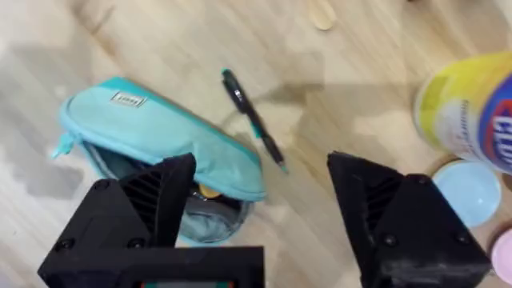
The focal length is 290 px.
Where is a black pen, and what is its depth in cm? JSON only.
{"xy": [254, 119], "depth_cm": 35.2}
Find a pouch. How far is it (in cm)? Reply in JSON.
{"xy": [161, 129], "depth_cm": 28.9}
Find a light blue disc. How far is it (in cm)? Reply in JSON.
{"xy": [468, 190], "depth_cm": 34.1}
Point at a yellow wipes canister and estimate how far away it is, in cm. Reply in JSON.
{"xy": [472, 113], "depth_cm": 23.4}
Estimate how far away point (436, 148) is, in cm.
33.8
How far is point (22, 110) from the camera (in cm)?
37.6
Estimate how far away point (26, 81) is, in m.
0.370
